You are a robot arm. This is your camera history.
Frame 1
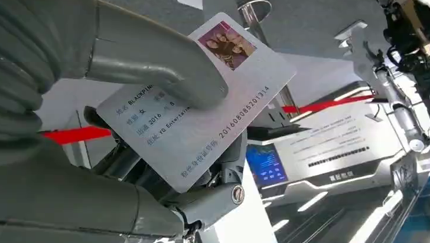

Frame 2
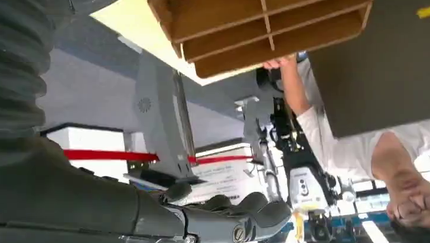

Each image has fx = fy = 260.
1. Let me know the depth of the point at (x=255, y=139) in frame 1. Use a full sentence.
The photo places the point at (x=255, y=139) in frame 1 at a depth of 1.10 m.
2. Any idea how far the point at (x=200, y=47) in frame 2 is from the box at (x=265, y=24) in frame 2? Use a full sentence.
The segment joining the point at (x=200, y=47) in frame 2 and the box at (x=265, y=24) in frame 2 has a length of 0.08 m.
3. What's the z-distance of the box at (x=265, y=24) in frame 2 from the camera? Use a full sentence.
The distance from the camera to the box at (x=265, y=24) in frame 2 is 0.27 m.
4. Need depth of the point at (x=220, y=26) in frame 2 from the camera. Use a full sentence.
The point at (x=220, y=26) in frame 2 appears at a camera distance of 0.26 m.
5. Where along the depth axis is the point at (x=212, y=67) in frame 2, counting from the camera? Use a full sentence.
Measured from the camera, the point at (x=212, y=67) in frame 2 is 0.31 m away.
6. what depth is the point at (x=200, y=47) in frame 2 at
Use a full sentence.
The camera is separated from the point at (x=200, y=47) in frame 2 by 0.29 m.
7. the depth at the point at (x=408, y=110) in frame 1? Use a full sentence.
Measured from the camera, the point at (x=408, y=110) in frame 1 is 1.64 m away.
